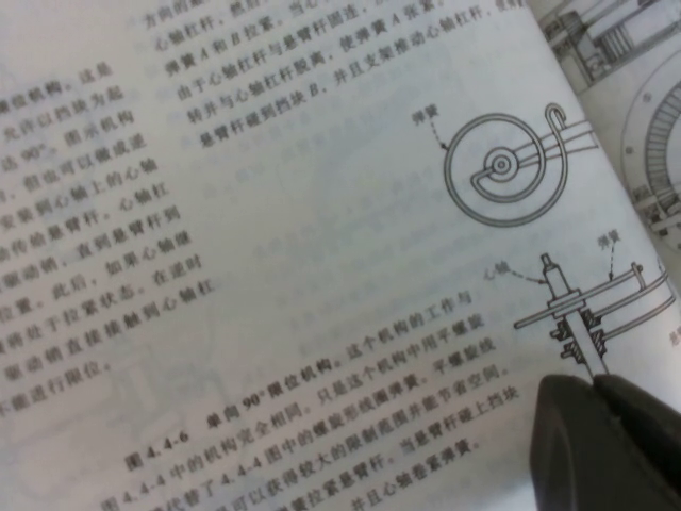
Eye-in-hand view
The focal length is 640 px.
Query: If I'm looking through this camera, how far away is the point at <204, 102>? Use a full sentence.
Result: The picture puts the point at <204, 102> at a depth of 5.4 inches.
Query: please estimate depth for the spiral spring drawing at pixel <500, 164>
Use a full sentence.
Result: The distance between the lens and the spiral spring drawing at pixel <500, 164> is 5.5 inches.
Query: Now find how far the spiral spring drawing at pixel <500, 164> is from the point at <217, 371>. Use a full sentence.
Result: A string stretched from the point at <217, 371> to the spiral spring drawing at pixel <500, 164> would measure 2.9 inches.
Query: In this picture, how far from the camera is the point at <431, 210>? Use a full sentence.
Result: The point at <431, 210> lies at roughly 5.4 inches from the camera.
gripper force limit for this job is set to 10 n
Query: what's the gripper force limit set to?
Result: the gripper force limit is set to 10 n.
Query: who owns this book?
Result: can't tell from the photo
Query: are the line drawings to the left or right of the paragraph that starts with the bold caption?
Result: right
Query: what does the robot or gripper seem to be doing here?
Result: maybe handling an open book
